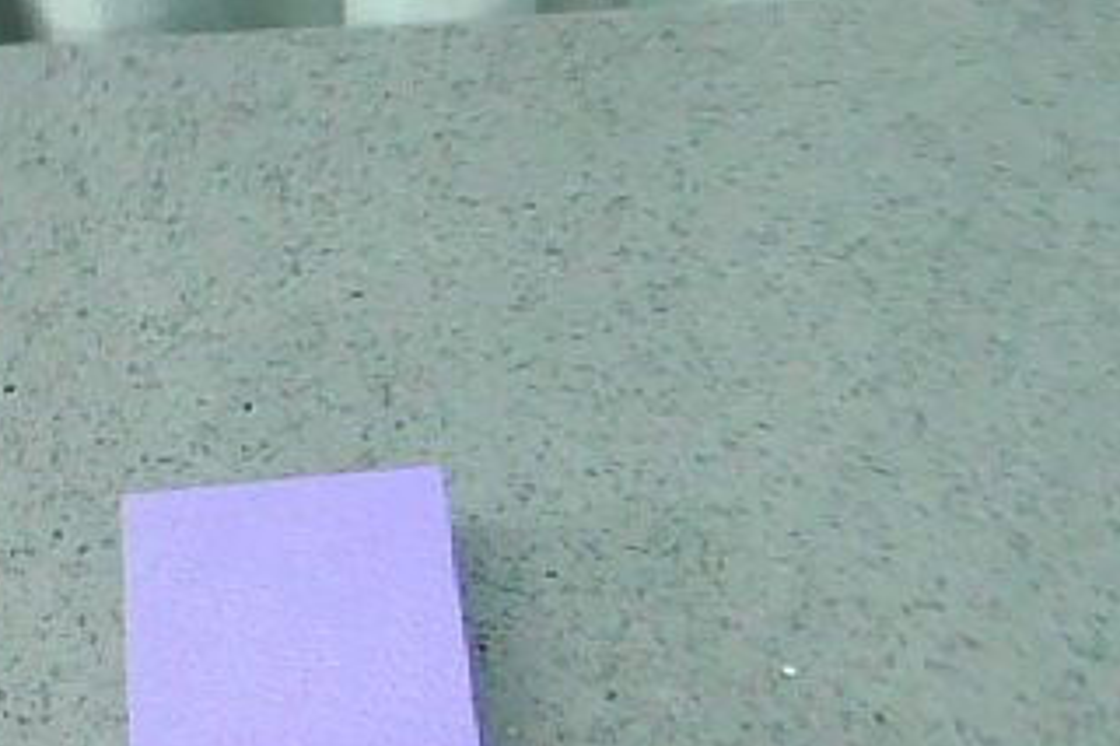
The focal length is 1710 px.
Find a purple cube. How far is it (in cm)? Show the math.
Pixel: (306, 737)
Edges: (130, 705), (471, 672)
Apparent span = √((471 - 130)² + (705 - 672)²) = 343 px
True span ≈ 5.9 cm
Distance = focal length · true span / apparent span = 1710 · 5.9 / 343 = 29.4 cm
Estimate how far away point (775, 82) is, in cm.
44.6
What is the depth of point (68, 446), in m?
0.395
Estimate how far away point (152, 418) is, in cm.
39.9
